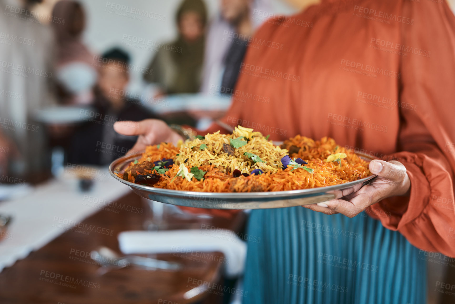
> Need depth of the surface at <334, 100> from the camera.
827 mm
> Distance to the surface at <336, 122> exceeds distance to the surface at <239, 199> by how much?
312 mm
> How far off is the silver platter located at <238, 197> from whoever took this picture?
520 mm
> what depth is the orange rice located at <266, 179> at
580 mm
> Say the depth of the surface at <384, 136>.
787 mm
